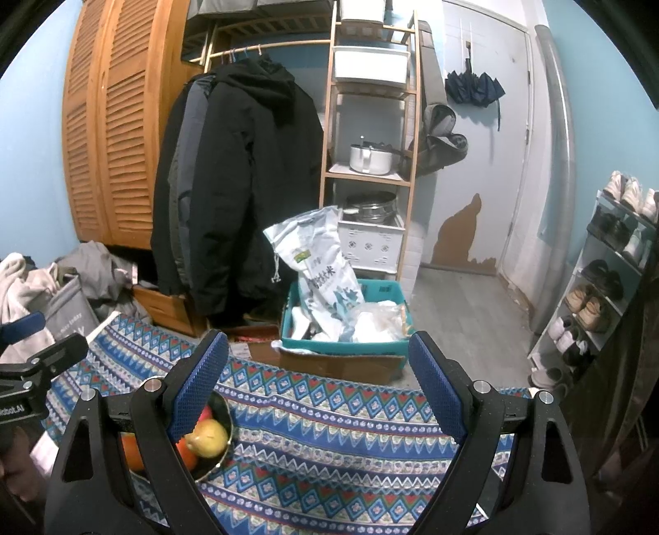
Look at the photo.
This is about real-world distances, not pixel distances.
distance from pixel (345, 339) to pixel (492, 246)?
1.541 metres
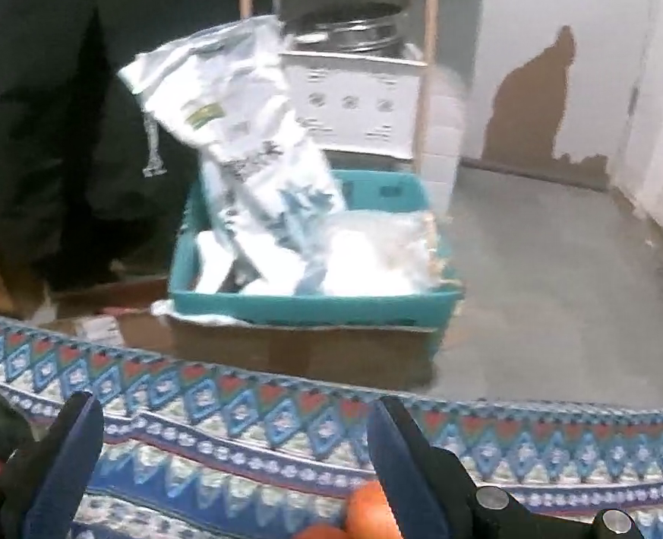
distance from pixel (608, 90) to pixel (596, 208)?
0.436 metres
